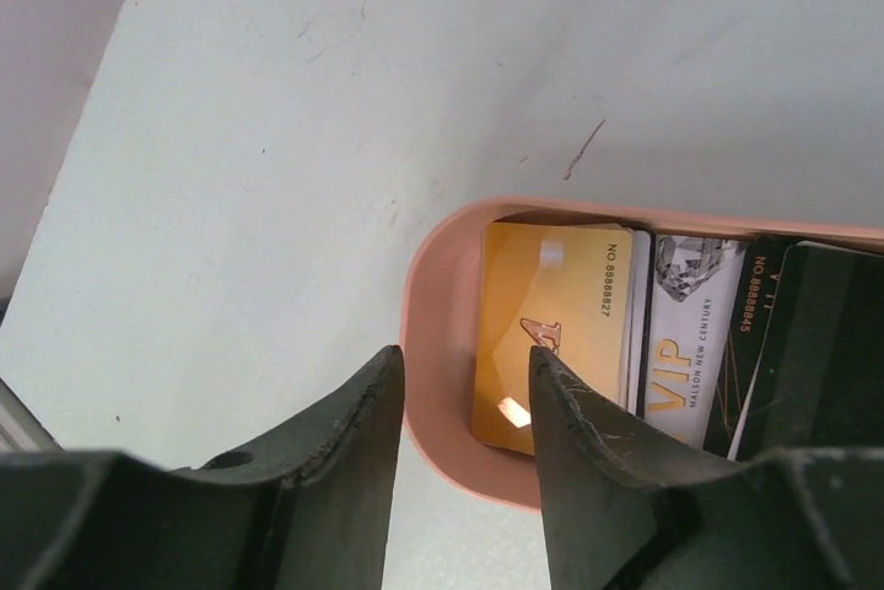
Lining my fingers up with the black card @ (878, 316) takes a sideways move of 12.7 cm to the right.
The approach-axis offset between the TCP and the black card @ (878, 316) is 1.5 cm.
